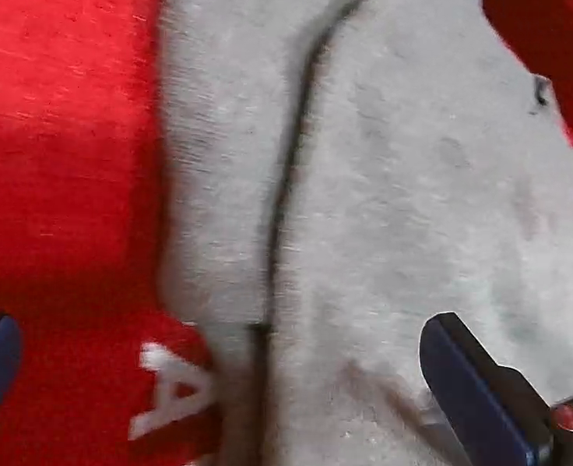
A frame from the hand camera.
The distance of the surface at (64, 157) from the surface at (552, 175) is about 0.35 m.
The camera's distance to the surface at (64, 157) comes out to 0.14 m.
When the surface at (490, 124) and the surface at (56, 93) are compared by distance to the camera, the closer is the surface at (56, 93).
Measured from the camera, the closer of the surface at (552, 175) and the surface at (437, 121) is the surface at (437, 121).
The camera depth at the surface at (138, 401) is 0.15 m.
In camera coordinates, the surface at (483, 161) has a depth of 0.26 m.
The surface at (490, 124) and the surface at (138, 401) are 0.25 m apart.
